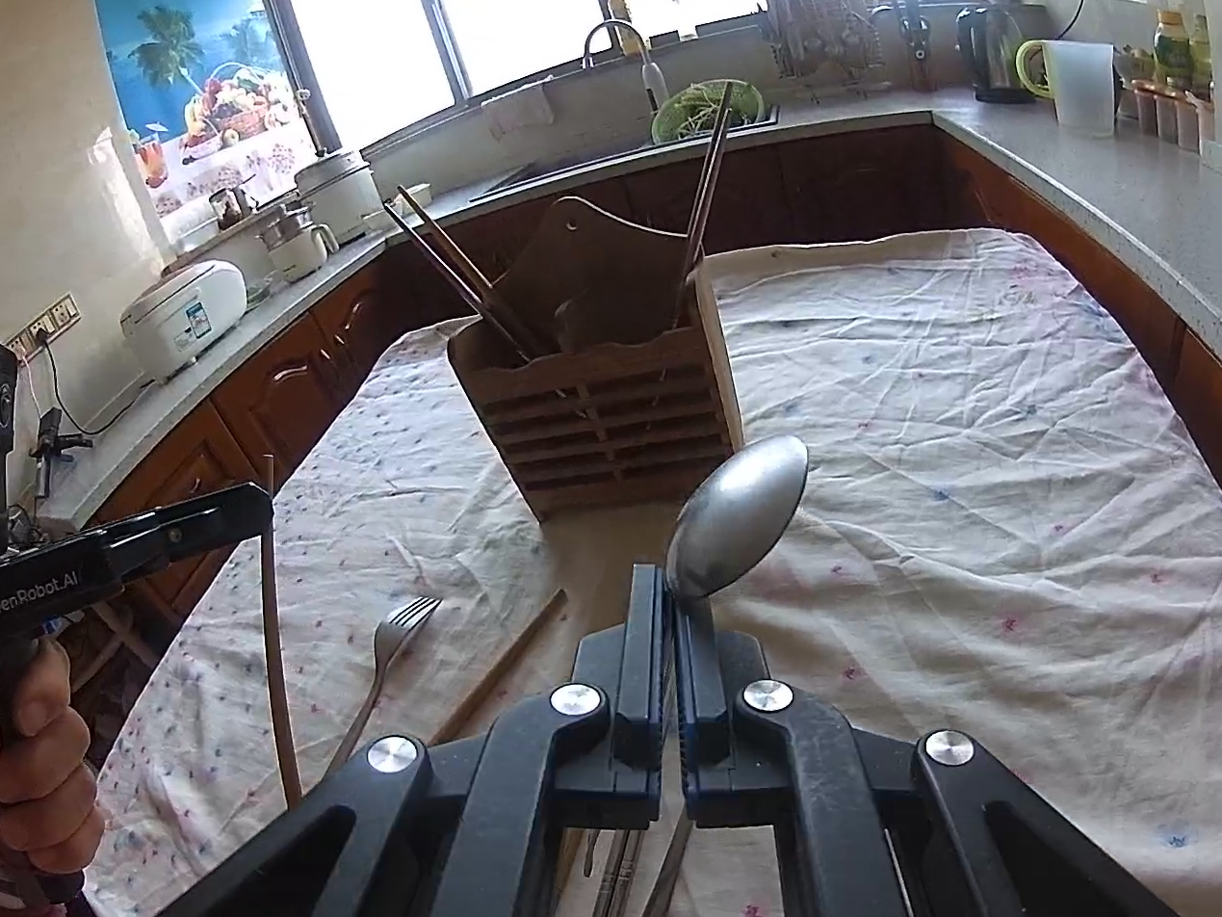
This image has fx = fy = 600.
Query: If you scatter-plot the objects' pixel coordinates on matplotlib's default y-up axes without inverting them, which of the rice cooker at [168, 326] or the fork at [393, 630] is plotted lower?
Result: The rice cooker.
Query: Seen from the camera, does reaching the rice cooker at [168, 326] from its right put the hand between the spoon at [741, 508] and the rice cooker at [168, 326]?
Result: Yes.
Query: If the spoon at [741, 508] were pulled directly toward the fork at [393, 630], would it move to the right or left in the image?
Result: Left.
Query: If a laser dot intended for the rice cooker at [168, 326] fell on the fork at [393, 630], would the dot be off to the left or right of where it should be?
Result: Right.
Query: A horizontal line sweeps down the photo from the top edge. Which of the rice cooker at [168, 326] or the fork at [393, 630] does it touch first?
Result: The rice cooker.
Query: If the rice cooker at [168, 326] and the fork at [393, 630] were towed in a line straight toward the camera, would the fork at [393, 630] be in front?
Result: Yes.
